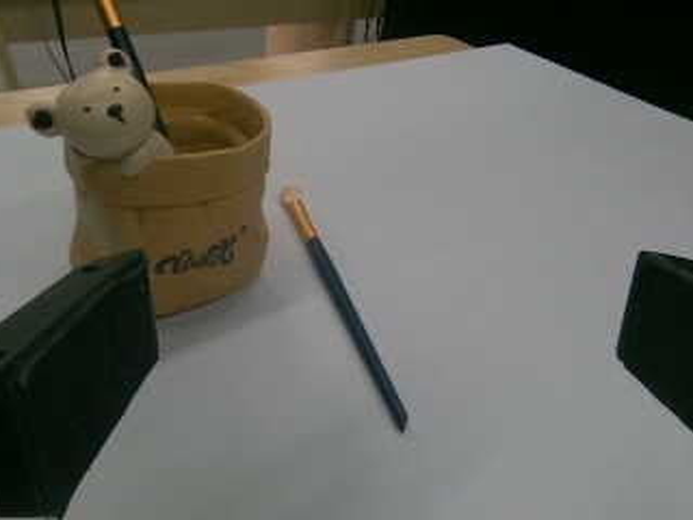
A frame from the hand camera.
Is it the point at (505, 154) or the point at (126, 265) that's farther from the camera? Answer: point at (505, 154)
Is it the point at (548, 282) or the point at (338, 334) that's farther from the camera? Answer: point at (548, 282)
Is it the point at (146, 293) or the point at (462, 284) that's farther from the camera? Answer: point at (462, 284)
How far away from the viewer does the point at (343, 486) sit (centimetres)? A rough figure will do. Answer: 16
